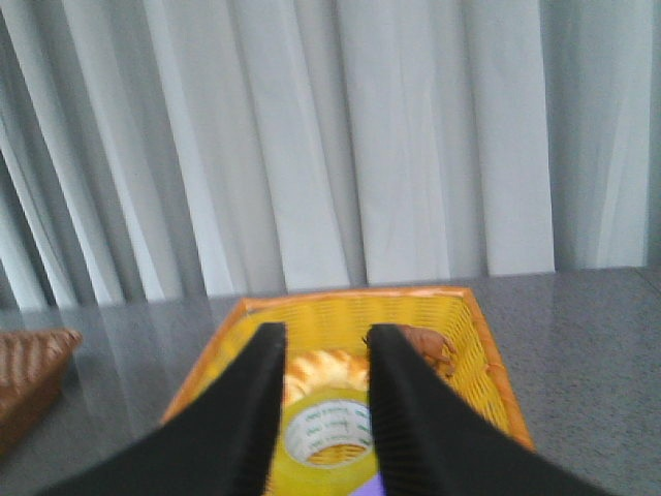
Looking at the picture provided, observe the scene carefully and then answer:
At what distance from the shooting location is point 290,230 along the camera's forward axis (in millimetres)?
783

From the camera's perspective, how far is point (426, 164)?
2.369 ft

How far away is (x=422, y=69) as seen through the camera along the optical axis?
0.673m

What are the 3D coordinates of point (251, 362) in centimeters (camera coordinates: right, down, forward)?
(-1.4, 2.3, 9.3)

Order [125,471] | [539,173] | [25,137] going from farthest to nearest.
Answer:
[25,137]
[539,173]
[125,471]

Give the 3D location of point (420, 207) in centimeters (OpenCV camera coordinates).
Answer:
(13.8, -4.2, 74.8)

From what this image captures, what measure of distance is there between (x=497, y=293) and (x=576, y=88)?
294 millimetres

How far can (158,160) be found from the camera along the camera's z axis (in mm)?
785

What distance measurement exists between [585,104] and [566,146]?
2.39 inches

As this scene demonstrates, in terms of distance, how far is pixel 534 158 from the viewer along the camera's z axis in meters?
0.705

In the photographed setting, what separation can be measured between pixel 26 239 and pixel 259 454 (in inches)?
35.50

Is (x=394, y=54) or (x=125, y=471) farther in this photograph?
(x=394, y=54)

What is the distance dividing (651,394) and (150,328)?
625mm

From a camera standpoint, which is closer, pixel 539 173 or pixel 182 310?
pixel 539 173

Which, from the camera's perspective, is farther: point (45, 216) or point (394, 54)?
point (45, 216)

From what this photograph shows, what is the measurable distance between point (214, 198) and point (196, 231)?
6.0 centimetres

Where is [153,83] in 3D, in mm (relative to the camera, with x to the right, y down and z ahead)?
(-252, -221, 741)

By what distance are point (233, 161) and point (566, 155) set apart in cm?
47.9

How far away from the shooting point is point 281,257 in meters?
0.811

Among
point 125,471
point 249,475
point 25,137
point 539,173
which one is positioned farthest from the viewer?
point 25,137

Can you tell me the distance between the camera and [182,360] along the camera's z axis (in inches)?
25.99

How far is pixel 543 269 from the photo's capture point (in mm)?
766

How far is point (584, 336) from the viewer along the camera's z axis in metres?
0.595
